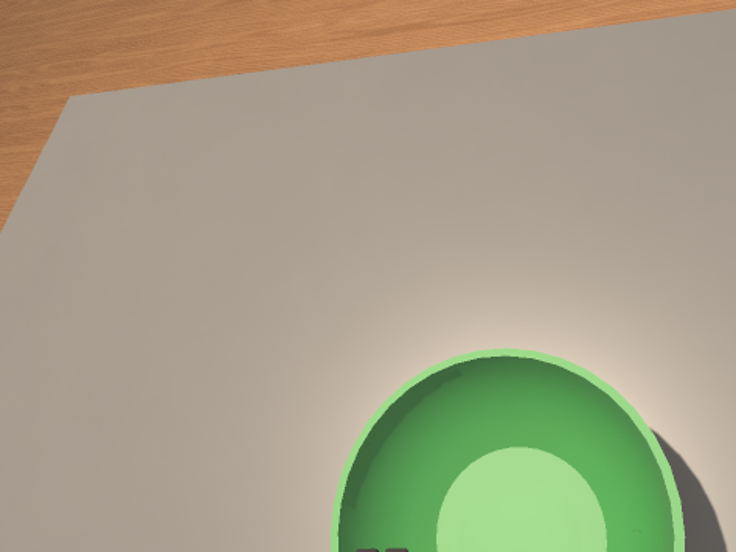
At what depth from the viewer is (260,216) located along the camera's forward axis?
0.406 m

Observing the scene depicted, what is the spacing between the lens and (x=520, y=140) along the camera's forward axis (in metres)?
0.354

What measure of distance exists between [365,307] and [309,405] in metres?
0.053

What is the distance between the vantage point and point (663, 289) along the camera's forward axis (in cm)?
29.0

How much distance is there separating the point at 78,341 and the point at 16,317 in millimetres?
62

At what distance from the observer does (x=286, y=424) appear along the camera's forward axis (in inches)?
13.29

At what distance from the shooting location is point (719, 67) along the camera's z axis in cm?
32.5

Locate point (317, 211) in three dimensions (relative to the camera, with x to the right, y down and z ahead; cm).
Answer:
(-2.7, -3.5, 39.0)

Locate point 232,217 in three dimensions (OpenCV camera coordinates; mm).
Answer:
(-78, -34, 415)

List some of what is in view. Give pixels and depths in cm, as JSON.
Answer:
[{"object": "bowl", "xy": [514, 490], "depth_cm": 27.6}]

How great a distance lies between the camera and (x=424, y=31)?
1.405 metres

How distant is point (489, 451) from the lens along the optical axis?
0.286 metres

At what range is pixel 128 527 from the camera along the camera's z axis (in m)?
0.349
